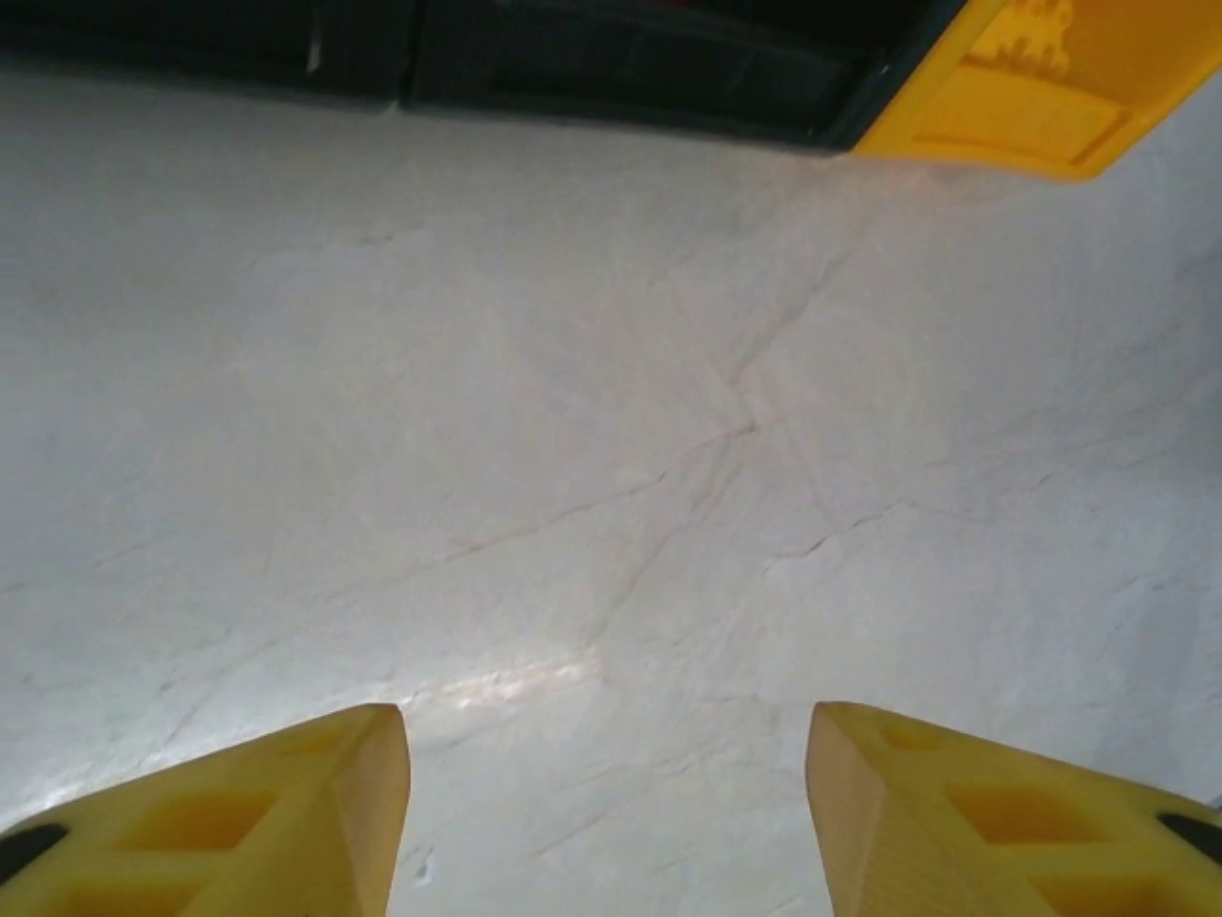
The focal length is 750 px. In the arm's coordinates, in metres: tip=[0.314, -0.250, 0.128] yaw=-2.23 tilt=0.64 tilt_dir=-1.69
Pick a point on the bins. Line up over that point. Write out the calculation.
Bins: at (573, 58)
Going straight down, the gripper lands at: (367, 553)
Error right in the image ~ 0.033 m
Error up in the image ~ 0.106 m
Image right, in the arm's axes = (cos(yaw), sin(yaw)) = (cos(-2.23), sin(-2.23)) = (-0.612, -0.790)
Image up, in the arm's axes = (-sin(yaw), cos(yaw)) = (0.790, -0.612)
Move = error right * image right + error up * image up = 0.033 * (-0.612, -0.790) + 0.106 * (0.790, -0.612) = (0.064, -0.091) m
Goal = tip + move = (0.314, -0.250) + (0.064, -0.091) = (0.378, -0.341) m
Length of the move = sqrt(0.064**2 + (-0.091)**2) = 0.111 m
Already lined up (within 0.02 m)? 0.111 >= 0.02, so no
